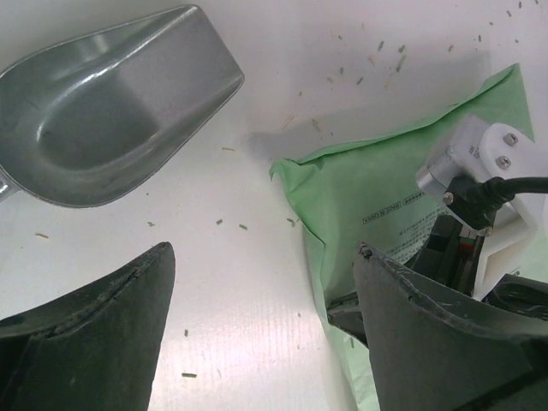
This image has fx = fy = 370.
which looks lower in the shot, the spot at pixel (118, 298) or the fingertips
The spot at pixel (118, 298)
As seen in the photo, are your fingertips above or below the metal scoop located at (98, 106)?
Below
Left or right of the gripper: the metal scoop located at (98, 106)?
Left!
